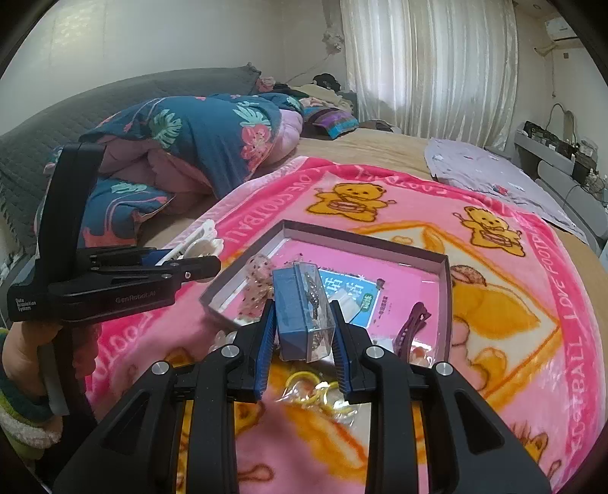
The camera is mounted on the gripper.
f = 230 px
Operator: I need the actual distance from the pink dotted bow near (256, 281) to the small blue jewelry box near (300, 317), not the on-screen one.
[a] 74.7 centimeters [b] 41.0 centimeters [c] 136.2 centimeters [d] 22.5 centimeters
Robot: [d]
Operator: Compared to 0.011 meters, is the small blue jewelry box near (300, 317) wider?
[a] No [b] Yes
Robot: [b]
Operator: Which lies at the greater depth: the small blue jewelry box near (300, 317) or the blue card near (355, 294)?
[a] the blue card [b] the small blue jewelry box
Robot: [a]
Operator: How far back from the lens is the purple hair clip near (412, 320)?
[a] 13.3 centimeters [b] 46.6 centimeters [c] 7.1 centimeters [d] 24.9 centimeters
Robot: [d]
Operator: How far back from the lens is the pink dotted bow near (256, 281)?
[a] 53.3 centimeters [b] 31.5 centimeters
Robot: [b]
